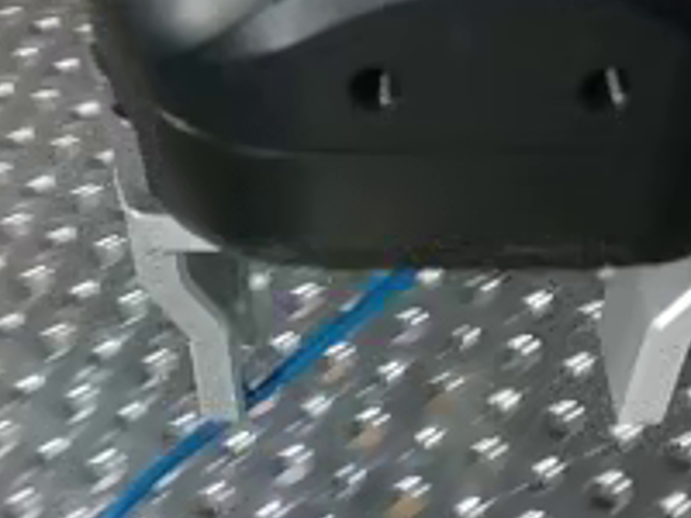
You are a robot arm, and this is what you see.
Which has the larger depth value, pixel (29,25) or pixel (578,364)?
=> pixel (29,25)
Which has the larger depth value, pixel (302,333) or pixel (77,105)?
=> pixel (77,105)
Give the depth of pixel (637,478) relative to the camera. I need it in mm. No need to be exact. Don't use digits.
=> two hundred thirty-one millimetres
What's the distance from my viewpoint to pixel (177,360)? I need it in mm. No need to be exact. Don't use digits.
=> two hundred sixty millimetres
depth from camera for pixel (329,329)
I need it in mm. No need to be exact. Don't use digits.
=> two hundred fifty-six millimetres
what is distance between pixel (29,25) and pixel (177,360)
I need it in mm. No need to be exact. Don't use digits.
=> one hundred thirty-four millimetres
